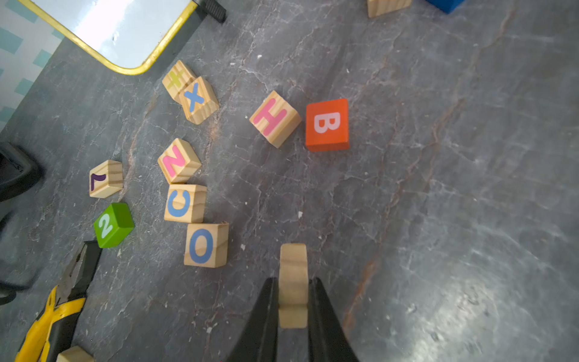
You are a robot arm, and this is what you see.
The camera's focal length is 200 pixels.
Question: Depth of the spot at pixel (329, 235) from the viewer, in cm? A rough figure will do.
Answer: 14 centimeters.

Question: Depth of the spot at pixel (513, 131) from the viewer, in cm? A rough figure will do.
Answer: 12 centimeters.

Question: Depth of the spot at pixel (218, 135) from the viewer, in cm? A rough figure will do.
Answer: 19 centimeters.

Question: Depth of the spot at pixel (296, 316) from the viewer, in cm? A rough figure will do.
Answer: 8 centimeters.

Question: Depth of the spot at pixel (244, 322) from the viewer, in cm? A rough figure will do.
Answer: 15 centimeters.

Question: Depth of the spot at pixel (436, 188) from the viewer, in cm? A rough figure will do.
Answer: 12 centimeters.

